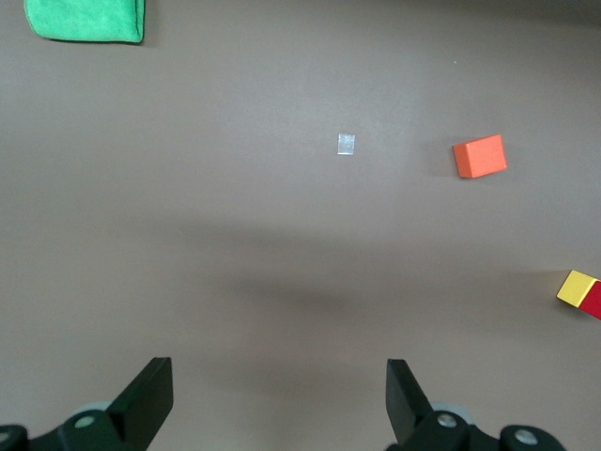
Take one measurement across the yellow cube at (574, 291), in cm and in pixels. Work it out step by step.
True size ~ 4.9 cm
Edges: (567, 303), (584, 274)
Size in the image = sqrt((584 - 567)**2 + (303 - 274)**2) = 34 px
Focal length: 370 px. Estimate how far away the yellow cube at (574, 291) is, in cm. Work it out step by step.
Depth = focal length * true size / size in the image = 370 * 4.9 / 34 = 53.3 cm
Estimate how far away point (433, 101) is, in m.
0.529
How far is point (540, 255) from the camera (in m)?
0.566
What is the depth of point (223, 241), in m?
0.576
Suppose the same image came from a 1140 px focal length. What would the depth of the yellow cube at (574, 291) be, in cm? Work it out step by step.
Depth = focal length * true size / size in the image = 1140 * 4.9 / 34 = 164.3 cm
